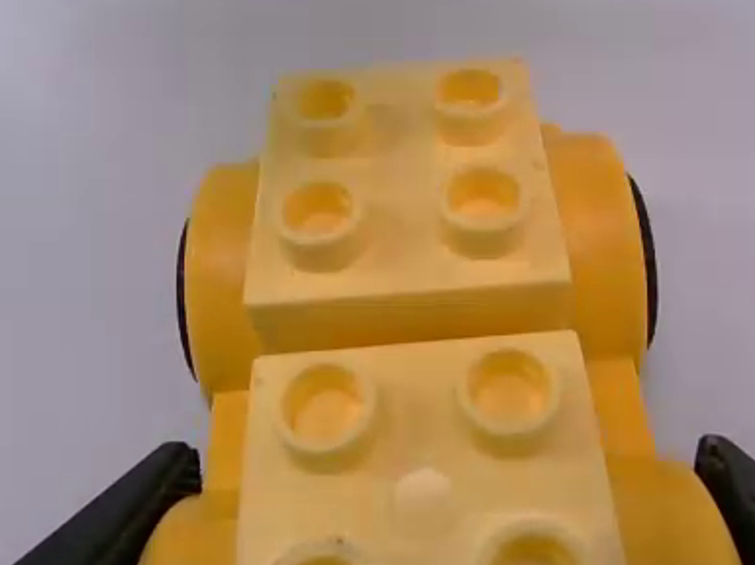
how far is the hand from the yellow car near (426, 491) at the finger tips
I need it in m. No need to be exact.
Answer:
0.03 meters
